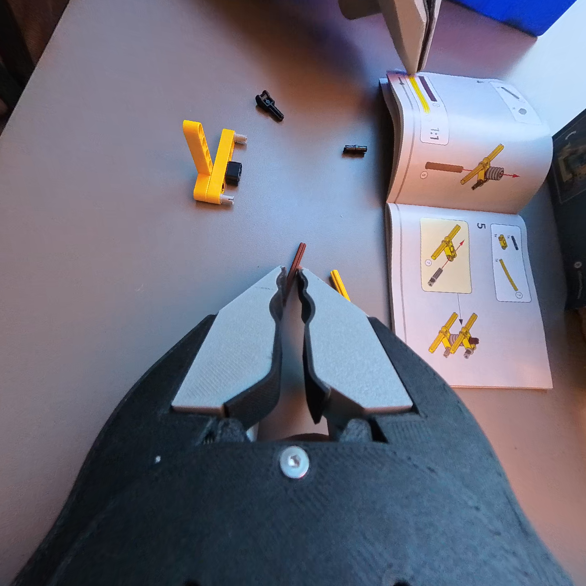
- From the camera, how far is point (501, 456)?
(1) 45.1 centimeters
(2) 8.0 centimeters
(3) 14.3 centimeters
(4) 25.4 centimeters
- 3
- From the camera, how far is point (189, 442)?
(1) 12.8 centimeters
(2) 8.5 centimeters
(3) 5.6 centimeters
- 3
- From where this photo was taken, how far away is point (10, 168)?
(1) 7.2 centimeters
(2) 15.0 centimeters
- 2
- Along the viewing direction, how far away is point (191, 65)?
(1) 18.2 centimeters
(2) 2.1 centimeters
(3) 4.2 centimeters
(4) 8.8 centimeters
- 1
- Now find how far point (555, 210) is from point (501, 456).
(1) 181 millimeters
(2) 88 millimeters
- 1
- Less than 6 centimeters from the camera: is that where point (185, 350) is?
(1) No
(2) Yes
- 1
